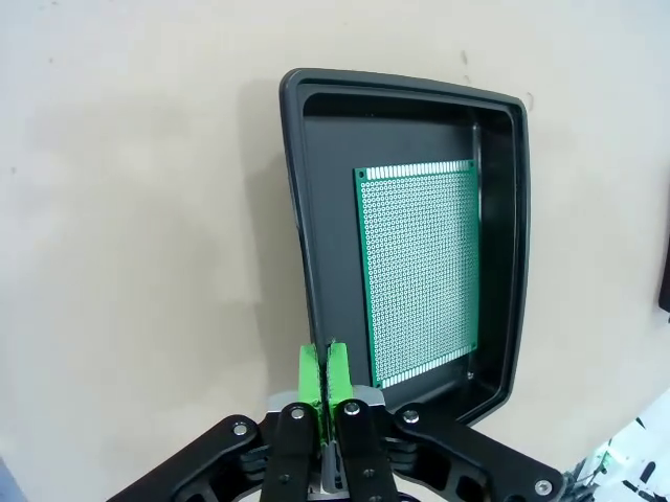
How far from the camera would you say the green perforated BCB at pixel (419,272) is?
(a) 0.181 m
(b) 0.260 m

a

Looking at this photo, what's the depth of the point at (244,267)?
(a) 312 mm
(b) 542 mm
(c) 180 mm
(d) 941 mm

c

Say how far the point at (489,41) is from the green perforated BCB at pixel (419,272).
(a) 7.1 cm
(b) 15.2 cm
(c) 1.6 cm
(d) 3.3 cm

b

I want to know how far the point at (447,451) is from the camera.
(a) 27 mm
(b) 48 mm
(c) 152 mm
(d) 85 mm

d

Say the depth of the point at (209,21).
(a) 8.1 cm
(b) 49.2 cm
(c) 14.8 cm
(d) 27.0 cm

c

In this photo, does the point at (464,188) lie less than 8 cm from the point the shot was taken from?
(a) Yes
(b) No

b

